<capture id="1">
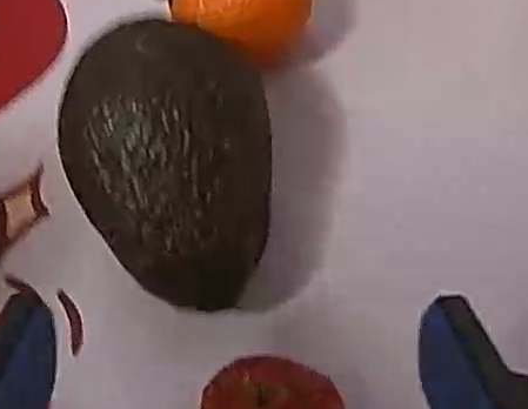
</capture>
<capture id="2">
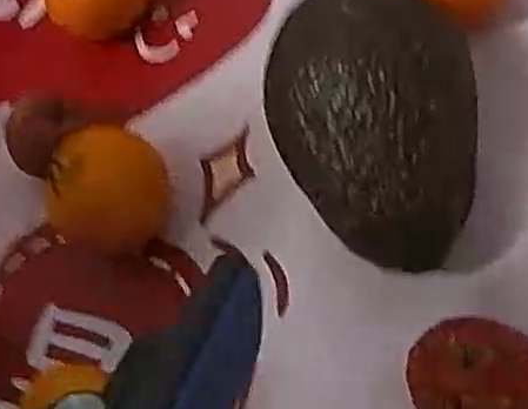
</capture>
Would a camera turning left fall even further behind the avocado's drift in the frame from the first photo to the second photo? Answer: Yes
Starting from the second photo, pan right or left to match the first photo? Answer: Right
